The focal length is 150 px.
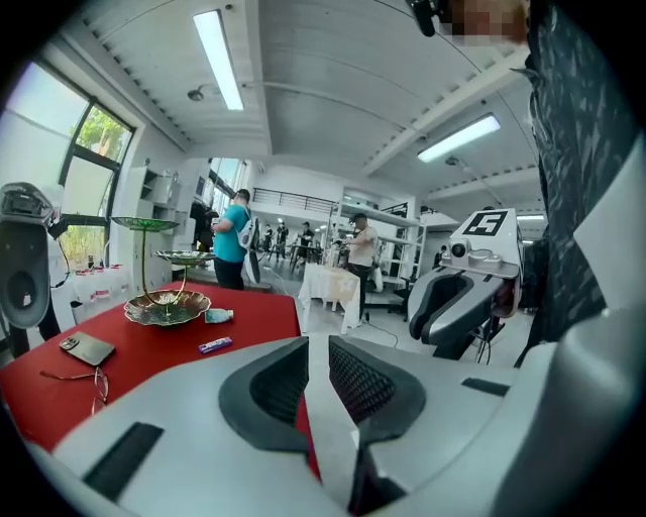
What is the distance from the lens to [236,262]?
5.798 feet

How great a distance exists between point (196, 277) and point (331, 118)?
3532 millimetres

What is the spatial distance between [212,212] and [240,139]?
1684 millimetres

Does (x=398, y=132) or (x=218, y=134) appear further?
(x=218, y=134)

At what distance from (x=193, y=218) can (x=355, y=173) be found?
367.1cm

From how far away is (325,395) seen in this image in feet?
3.159

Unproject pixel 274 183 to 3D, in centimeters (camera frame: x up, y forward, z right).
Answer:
(267.4, 479.4, -163.4)

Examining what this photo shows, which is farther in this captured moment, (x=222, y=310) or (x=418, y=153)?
(x=418, y=153)

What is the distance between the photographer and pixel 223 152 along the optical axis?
2.366 m

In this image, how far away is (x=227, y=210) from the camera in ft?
5.232

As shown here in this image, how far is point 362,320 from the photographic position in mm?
2291

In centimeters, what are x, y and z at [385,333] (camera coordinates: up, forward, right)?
(-102.1, 193.2, 88.7)

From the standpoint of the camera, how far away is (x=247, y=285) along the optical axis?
255.5 cm

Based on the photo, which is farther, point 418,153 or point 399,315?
point 399,315

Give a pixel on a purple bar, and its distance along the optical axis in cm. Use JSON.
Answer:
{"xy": [214, 346], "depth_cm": 28.2}

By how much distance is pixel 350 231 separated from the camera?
2814 millimetres

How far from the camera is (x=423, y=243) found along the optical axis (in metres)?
2.950

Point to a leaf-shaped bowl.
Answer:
[167, 308]

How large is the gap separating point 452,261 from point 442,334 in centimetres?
11.2
